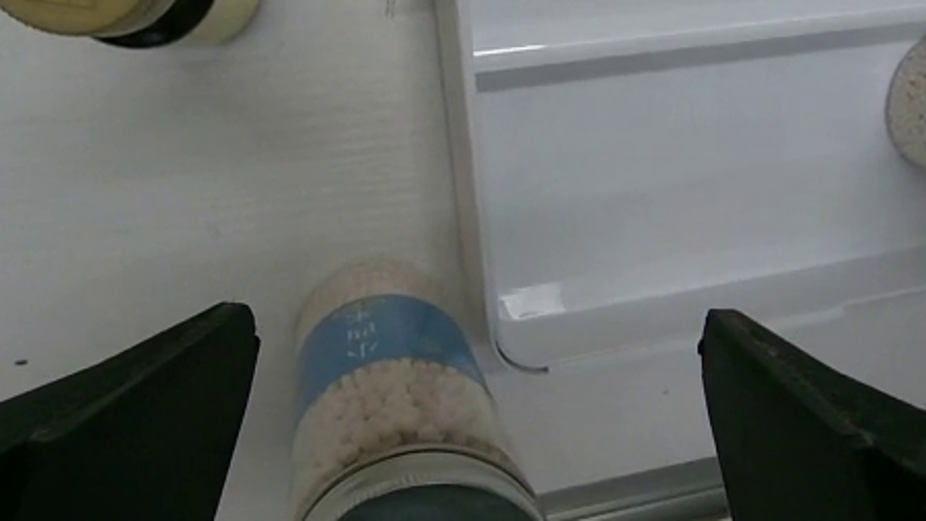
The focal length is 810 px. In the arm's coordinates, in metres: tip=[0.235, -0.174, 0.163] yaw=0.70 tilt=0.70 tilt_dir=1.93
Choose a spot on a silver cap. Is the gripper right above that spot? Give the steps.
Silver cap: pixel (406, 515)
Spot straight below the gripper: (379, 186)
Gap right in the picture ≈ -0.013 m (measured in the arm's xy plane; from this camera angle, the point appears right of the landing spot)
Gap up in the picture ≈ -0.042 m
Picture right, in the arm's axes = (cos(yaw), sin(yaw)) = (cos(0.70), sin(0.70)) = (0.765, 0.644)
Picture up, in the arm's axes = (-sin(yaw), cos(yaw)) = (-0.644, 0.765)
Move = gap right · picture right + gap up · picture up = -0.013 · (0.765, 0.644) + (-0.042) · (-0.644, 0.765) = (0.017, -0.041) m
Goal = tip + move = (0.235, -0.174) + (0.017, -0.041) = (0.252, -0.215) m
Length of the move = √(0.017² + (-0.041)²) = 0.044 m
Lined up (within 0.02 m)? 0.044 ≥ 0.02, so no
